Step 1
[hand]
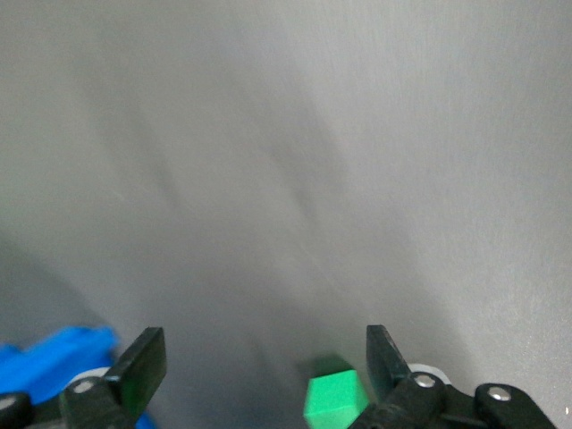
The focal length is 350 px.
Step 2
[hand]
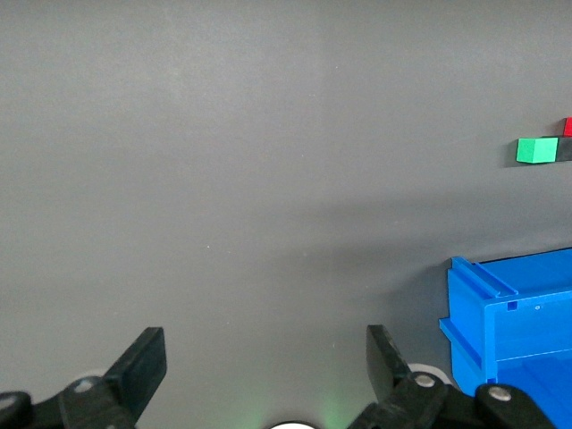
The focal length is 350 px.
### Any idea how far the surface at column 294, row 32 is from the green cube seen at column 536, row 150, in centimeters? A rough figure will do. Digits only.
39

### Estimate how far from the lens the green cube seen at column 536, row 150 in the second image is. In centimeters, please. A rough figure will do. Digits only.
50

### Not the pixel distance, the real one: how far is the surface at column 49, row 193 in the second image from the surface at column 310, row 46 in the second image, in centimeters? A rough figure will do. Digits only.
46

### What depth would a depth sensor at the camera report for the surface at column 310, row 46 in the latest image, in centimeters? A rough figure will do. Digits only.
49

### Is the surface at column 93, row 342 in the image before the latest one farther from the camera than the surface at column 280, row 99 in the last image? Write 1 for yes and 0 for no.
0

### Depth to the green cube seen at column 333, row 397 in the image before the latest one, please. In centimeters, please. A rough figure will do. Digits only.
24

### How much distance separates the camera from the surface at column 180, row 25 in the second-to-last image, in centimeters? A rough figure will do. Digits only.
23

